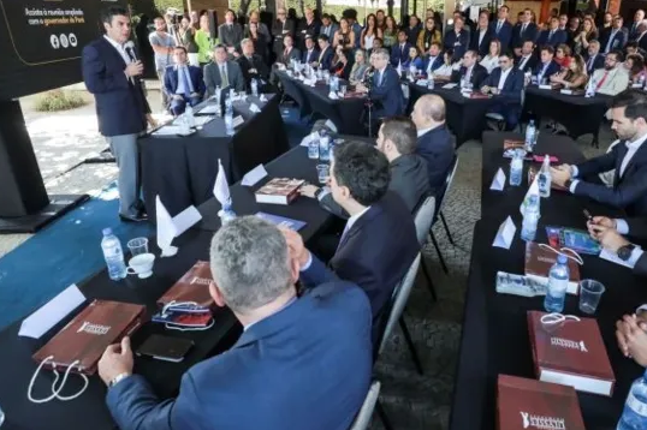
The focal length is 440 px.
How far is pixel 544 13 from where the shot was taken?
11.5m

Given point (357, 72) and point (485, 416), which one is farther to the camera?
point (357, 72)

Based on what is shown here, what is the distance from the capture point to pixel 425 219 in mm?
2469

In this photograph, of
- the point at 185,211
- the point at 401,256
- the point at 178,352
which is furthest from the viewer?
the point at 185,211

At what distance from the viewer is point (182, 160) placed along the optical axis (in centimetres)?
423

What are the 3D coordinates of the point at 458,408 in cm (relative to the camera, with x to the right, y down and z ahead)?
(40, 57, 130)

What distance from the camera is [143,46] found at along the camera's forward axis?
11521mm

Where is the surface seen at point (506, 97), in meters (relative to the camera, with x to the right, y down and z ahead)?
(2.50, -1.59, 5.62)

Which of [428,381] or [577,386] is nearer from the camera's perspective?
[577,386]

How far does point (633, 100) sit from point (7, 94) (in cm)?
497

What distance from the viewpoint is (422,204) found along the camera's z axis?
244cm

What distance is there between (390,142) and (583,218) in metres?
1.19

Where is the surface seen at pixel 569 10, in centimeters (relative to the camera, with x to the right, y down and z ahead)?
(748, -623, 1215)

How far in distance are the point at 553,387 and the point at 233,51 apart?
7601 millimetres

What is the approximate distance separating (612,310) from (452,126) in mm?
4705

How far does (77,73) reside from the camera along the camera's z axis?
16.4 ft

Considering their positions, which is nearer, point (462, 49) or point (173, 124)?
point (173, 124)

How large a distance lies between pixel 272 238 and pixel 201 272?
2.76ft

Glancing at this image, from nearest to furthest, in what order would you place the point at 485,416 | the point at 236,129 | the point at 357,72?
the point at 485,416, the point at 236,129, the point at 357,72

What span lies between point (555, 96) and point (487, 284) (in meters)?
4.87

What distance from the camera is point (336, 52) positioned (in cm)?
794

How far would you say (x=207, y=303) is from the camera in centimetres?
183

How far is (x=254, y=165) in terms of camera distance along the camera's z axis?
497 centimetres
